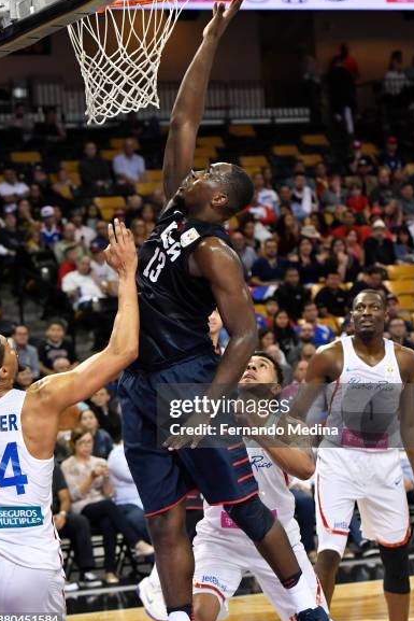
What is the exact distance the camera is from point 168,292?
4.87m

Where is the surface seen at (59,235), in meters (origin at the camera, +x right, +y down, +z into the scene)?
(-1.83, -0.94, 14.40)

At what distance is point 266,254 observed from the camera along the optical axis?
14.5 m

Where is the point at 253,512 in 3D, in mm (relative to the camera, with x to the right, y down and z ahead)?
(190, 832, 4769)

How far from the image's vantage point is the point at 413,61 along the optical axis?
874 inches

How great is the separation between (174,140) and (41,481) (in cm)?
186

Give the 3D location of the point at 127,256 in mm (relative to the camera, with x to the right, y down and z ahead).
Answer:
(-320, -216, 4652)

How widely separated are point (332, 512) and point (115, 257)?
2.47m

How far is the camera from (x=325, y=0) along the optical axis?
13.3m

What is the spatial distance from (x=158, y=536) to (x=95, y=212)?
34.9 feet

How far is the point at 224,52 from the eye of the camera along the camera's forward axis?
74.2 feet

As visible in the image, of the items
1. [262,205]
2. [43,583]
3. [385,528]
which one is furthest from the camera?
[262,205]

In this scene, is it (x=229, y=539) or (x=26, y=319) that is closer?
(x=229, y=539)

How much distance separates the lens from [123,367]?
4.55 metres

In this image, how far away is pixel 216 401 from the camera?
15.4ft

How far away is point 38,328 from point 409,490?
527 cm

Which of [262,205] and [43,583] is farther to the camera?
[262,205]

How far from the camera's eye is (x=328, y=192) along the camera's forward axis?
1757 centimetres

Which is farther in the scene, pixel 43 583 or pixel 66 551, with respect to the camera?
pixel 66 551

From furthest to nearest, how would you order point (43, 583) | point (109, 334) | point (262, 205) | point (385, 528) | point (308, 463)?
point (262, 205), point (109, 334), point (385, 528), point (308, 463), point (43, 583)

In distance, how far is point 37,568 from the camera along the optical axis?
425 cm

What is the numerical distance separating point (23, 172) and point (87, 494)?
8282mm

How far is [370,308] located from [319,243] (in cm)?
919
